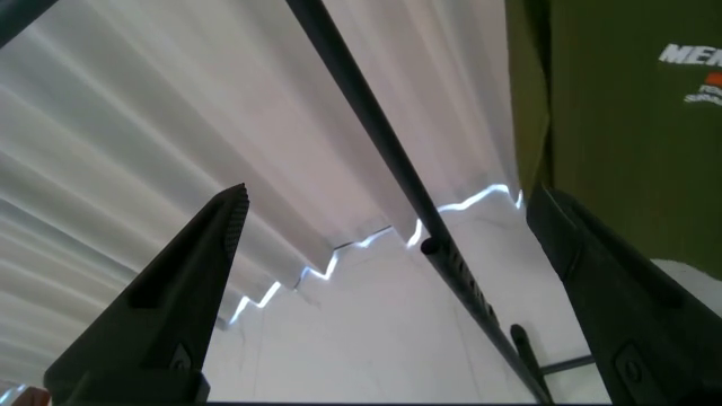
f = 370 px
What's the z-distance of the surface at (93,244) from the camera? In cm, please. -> 124.3 cm
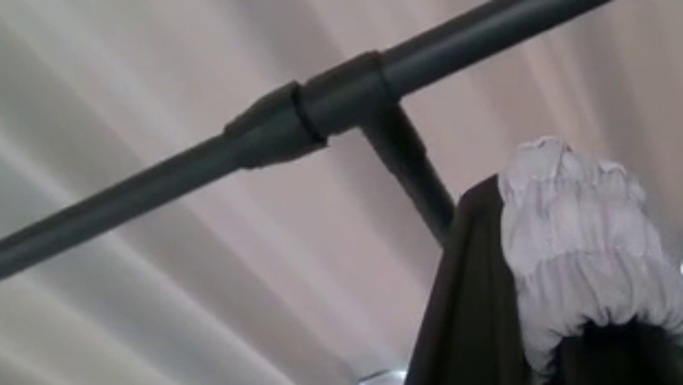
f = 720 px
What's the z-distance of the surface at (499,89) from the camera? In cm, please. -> 119.1 cm
